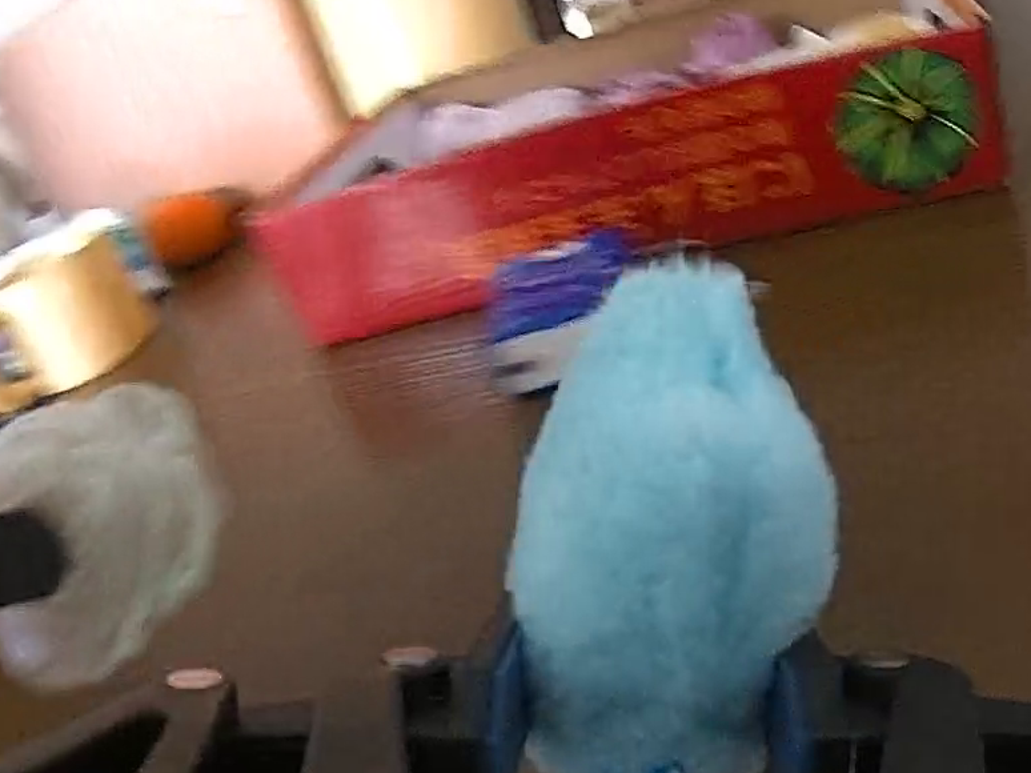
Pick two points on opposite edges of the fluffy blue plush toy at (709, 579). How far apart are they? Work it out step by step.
Real span ≈ 4.1 cm
Endpoints: (517, 510), (819, 619)
Apparent span = √((819 − 517)² + (619 − 510)²) = 321 px
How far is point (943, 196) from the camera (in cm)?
38.9
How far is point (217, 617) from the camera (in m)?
0.29
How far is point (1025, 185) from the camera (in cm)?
38.0
